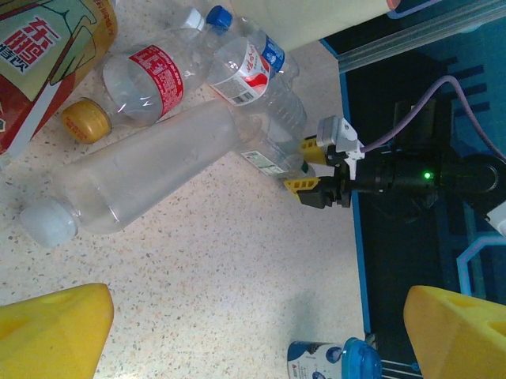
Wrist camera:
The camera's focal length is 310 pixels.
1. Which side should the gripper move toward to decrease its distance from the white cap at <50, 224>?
Left
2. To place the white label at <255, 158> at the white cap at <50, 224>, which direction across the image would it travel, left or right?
Left
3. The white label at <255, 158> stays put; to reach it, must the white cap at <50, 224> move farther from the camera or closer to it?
Farther
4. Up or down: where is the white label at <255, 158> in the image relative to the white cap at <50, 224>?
Up
